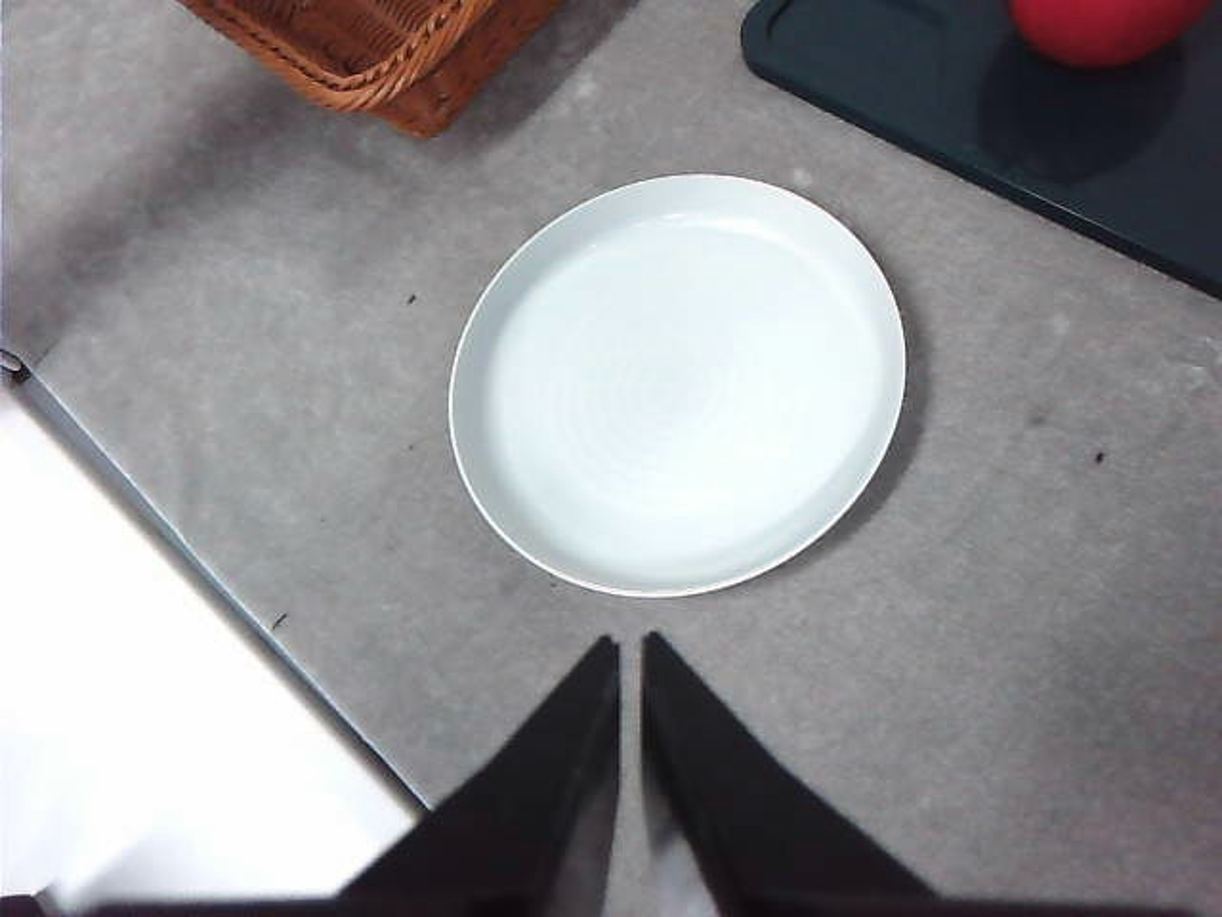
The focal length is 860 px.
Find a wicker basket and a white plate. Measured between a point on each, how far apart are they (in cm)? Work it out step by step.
Wicker basket: at (409, 62), depth ≈ 38.2 cm
White plate: at (676, 383), depth ≈ 35.9 cm
Difference across the image ≈ 18.5 cm
Depth difference = 38.2 − 35.9 = 2.3 cm
Total distance = √(difference across the image² + depth difference²) = √(18.5² + 2.3²) = 18.6 cm
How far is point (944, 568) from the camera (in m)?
0.311
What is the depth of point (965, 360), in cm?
33.5
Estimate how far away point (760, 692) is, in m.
0.311
